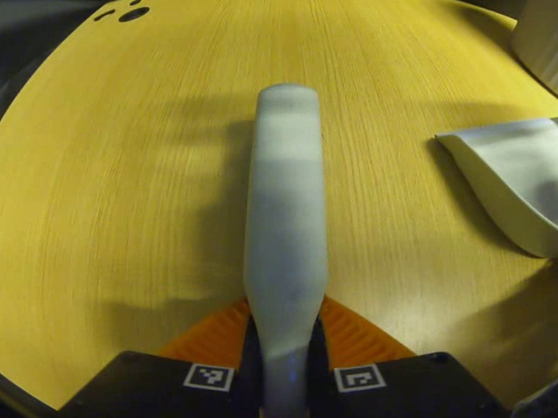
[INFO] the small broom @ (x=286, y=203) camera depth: 11 centimeters
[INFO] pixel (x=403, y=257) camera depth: 16 centimeters
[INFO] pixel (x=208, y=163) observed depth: 19 centimeters
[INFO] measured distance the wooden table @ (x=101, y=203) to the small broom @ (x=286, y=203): 16 centimeters
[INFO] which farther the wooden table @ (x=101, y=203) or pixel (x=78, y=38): Pixel (x=78, y=38)
